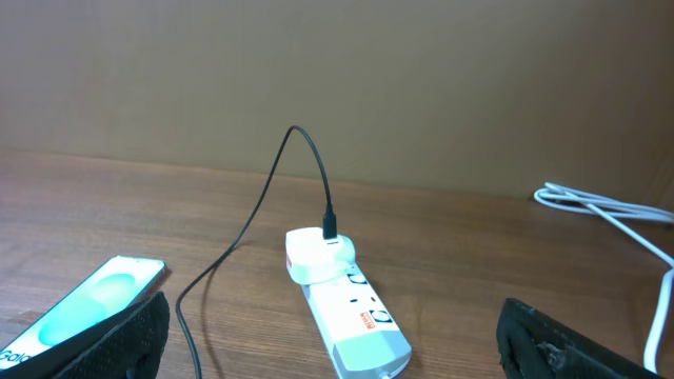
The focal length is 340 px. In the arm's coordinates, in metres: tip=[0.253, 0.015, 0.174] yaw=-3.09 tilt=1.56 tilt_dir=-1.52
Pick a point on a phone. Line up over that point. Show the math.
Phone: at (127, 274)
Going straight down, the gripper lands: below the image
Gap right in the image ≈ -0.213 m
Gap up in the image ≈ 0.217 m
Image right, in the arm's axes = (cos(yaw), sin(yaw)) = (cos(-3.09), sin(-3.09)) = (-0.999, -0.052)
Image up, in the arm's axes = (-sin(yaw), cos(yaw)) = (0.052, -0.999)
Move = gap right × image right + gap up × image up = -0.213 × (-0.999, -0.052) + 0.217 × (0.052, -0.999) = (0.224, -0.206) m
Target = tip + move = (0.253, 0.015) + (0.224, -0.206) = (0.477, -0.191) m
Length of the move = √(0.224² + (-0.206)²) = 0.304 m
Already lined up (within 0.02 m)? 0.304 ≥ 0.02, so no
